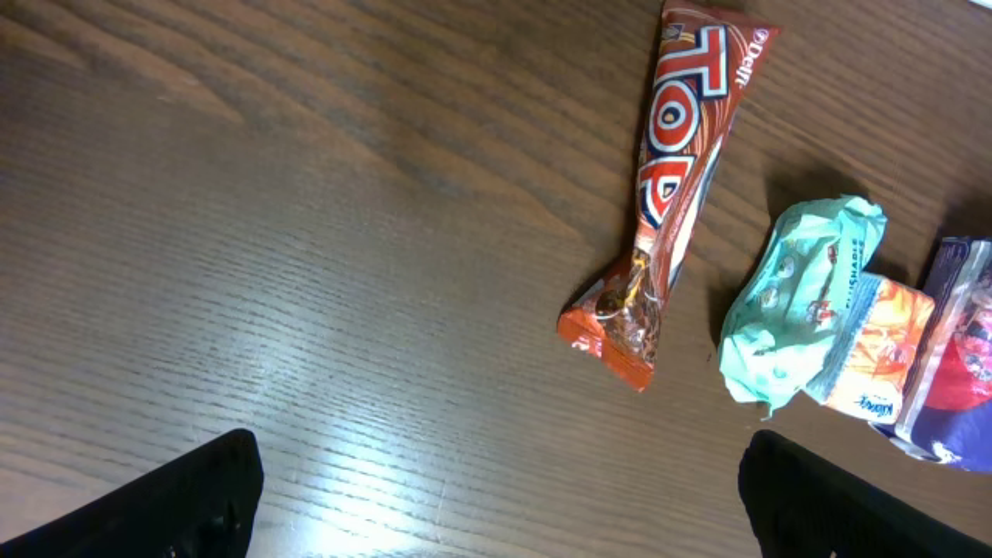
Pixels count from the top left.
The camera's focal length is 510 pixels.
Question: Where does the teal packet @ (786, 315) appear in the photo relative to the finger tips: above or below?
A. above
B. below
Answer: A. above

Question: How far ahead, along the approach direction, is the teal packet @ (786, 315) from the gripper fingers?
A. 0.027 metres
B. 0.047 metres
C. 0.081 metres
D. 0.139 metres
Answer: D. 0.139 metres

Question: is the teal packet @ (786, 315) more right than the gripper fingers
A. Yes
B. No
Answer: A. Yes

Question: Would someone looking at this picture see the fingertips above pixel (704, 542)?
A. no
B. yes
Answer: B. yes

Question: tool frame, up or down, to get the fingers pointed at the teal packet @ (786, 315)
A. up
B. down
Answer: B. down

